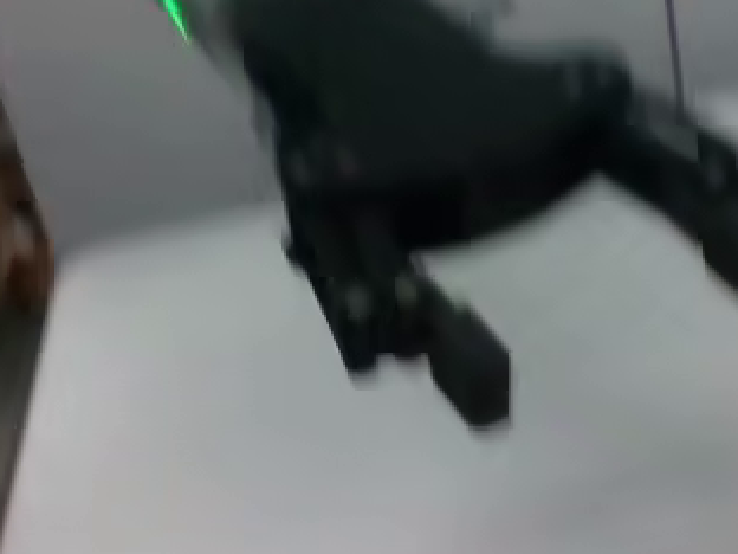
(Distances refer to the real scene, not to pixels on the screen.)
line length pixel [391, 552] to pixel [8, 285]: 1916 mm.
depth reading for pixel [384, 526]: 492 mm.
pixel [211, 462] depth from viewpoint: 544 mm.
closest to lens, pixel [183, 202] or pixel [8, 285]: Pixel [183, 202].
Euclidean distance pixel [384, 526] to pixel [211, 462]: 84 mm.
